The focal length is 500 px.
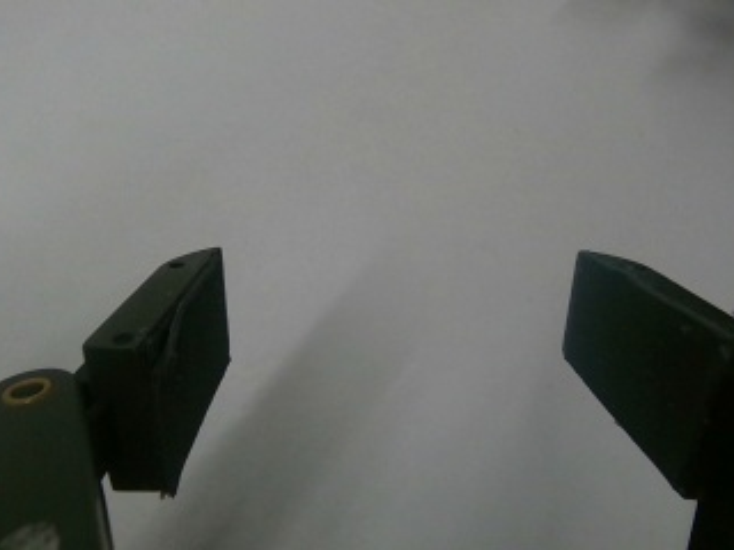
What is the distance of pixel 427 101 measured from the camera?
21.2 cm

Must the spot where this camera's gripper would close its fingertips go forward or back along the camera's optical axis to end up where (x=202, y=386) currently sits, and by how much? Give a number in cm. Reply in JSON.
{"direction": "back", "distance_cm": 2.8}

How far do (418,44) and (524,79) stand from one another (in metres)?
0.052

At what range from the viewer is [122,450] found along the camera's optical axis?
0.225ft

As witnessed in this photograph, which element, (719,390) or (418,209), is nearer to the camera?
(719,390)

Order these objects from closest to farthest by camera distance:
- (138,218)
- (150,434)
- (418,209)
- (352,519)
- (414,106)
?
(150,434), (352,519), (138,218), (418,209), (414,106)

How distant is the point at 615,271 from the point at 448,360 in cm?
7.5

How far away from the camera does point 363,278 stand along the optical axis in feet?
0.543

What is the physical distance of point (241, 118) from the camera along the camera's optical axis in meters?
0.188

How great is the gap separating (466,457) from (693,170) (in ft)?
0.563

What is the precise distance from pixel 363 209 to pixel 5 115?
0.130 metres

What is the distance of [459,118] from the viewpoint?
0.694 ft

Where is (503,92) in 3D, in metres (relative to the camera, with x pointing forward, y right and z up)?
(0.226, 0.061, 0.082)

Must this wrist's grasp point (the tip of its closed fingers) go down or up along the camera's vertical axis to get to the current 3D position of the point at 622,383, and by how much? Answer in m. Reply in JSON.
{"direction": "down", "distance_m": 0.017}

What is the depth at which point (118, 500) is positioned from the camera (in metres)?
0.122

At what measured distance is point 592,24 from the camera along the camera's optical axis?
268mm

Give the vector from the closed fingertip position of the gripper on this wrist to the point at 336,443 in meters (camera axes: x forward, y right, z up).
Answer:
(0.027, -0.014, -0.045)

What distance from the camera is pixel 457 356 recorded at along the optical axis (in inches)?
6.27

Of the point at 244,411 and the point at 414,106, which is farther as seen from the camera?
the point at 414,106

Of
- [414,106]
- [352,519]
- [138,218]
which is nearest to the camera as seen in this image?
[352,519]

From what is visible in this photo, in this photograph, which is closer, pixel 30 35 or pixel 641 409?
pixel 641 409

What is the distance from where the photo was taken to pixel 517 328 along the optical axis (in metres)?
0.168

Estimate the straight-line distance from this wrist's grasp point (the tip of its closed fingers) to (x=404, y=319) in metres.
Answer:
0.052

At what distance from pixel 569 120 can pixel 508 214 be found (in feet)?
0.223

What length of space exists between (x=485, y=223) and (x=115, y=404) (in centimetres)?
14.8

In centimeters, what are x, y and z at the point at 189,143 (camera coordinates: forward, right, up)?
(17.8, -6.4, 4.8)

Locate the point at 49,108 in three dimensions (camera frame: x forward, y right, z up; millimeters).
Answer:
(173, -114, 60)
